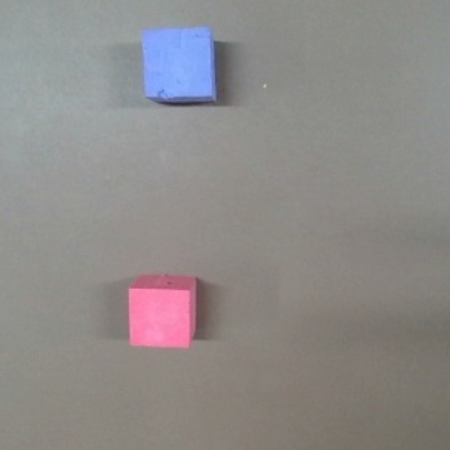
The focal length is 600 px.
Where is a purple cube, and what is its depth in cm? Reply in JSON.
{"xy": [178, 54], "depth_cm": 52.7}
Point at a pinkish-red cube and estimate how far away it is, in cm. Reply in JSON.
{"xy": [162, 298], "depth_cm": 57.8}
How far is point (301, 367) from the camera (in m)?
0.650
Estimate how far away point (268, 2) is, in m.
0.570
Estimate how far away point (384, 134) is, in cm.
59.5
